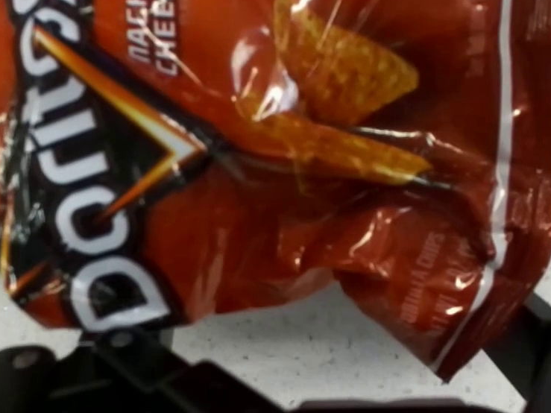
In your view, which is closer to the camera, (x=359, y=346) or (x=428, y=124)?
(x=428, y=124)

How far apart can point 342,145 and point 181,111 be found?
0.107ft

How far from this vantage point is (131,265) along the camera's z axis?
0.111 m

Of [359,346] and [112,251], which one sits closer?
[112,251]

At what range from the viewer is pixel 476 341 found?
0.126 m

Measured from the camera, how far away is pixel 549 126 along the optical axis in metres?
0.117

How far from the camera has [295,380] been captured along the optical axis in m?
0.201

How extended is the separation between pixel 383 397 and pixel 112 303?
0.125 m

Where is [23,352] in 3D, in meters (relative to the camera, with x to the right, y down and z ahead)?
(-0.050, 0.029, 0.103)

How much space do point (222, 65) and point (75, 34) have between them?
0.094ft

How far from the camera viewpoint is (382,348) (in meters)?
0.194

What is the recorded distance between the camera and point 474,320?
12.2cm

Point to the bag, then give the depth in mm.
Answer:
(256, 145), 109 mm

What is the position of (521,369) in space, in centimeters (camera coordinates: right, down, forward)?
(5.9, 4.0, 13.8)

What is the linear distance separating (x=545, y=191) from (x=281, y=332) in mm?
103

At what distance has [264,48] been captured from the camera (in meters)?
0.109

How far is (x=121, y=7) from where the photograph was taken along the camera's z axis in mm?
102
